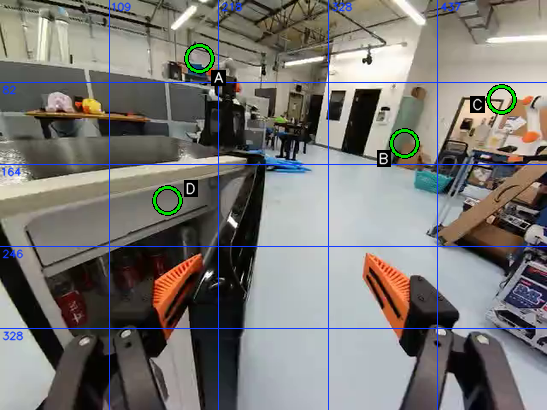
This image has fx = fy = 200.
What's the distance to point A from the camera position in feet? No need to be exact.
21 feet

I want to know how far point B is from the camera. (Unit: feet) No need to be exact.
20 feet

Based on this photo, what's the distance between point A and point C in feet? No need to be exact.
27 feet

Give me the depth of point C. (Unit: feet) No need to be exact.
14 feet

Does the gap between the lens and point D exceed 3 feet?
no

